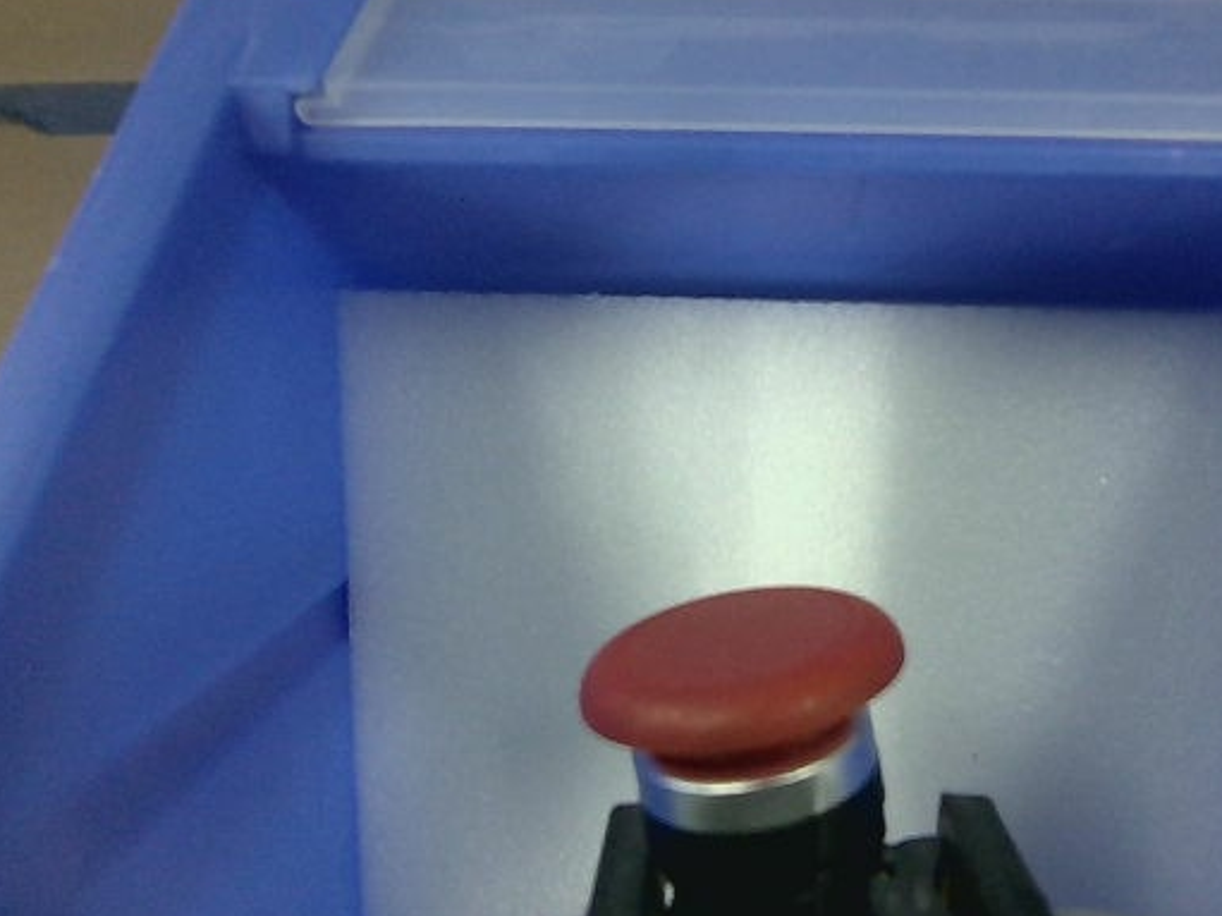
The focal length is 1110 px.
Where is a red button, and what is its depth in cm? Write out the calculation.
Pixel: (742, 680)
Edges: (583, 702), (903, 658)
Span in the image = sqrt((903 - 583)^2 + (702 - 658)^2) = 323 px
Physical span: about 4.3 cm
Depth = focal length * physical span / span in the image = 1110 * 4.3 / 323 = 14.8 cm
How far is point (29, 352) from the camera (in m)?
0.126
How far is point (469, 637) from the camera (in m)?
0.204
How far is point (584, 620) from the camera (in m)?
0.203
